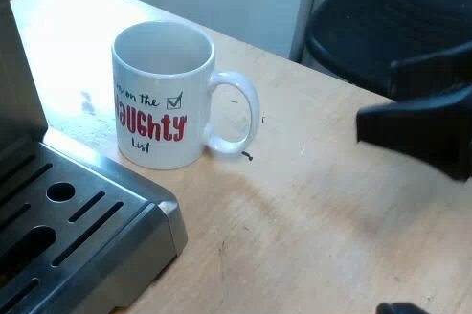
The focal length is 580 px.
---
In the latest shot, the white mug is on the left.
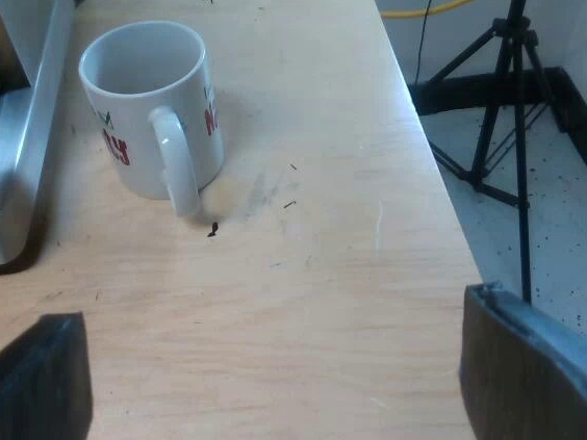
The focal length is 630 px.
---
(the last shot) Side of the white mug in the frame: left.
